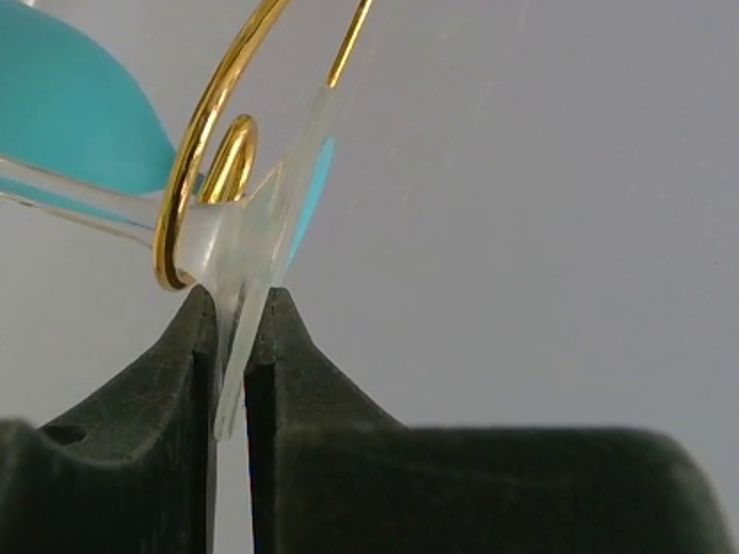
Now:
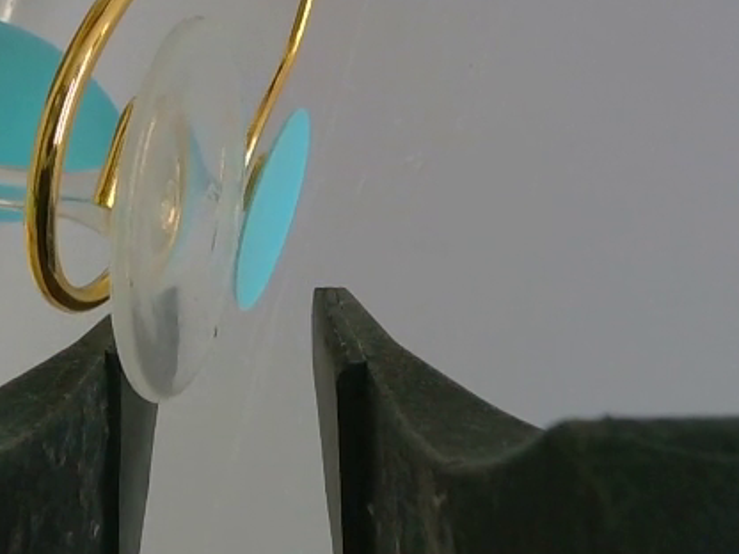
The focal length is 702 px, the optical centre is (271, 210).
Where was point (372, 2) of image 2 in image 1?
[382, 41]
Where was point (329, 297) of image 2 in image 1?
on the gripper
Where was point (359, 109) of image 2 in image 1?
[358, 138]
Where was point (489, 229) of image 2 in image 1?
[464, 265]
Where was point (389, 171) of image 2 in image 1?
[379, 199]
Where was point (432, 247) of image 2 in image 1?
[410, 275]
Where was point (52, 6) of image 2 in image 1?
[76, 0]
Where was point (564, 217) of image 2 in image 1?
[533, 262]
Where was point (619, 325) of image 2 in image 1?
[571, 367]
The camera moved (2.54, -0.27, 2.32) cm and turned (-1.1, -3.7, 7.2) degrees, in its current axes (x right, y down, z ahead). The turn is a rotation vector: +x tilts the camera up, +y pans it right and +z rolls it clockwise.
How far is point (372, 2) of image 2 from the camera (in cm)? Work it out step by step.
Same point in image 1: (382, 41)
Lens distortion: small
Corrected for the turn = (382, 41) rotated by (1.1, 3.7, -7.2) degrees = (406, 9)
Parallax in x = 406 - 372 = 34 px
Pixels from centre = 406 - 271 = 135 px
Depth = (focal length * move right - pixels from centre * move ahead) / parallax = (702 * 2.54 - 135 * 2.32) / 34 = (1783.08 - 313.2) / 34 = 1469.88 / 34 = 43.2 cm
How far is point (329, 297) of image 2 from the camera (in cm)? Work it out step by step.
Same point in image 1: it moves with the camera, so can't triangulate
Estimated depth ~ 13.5 cm
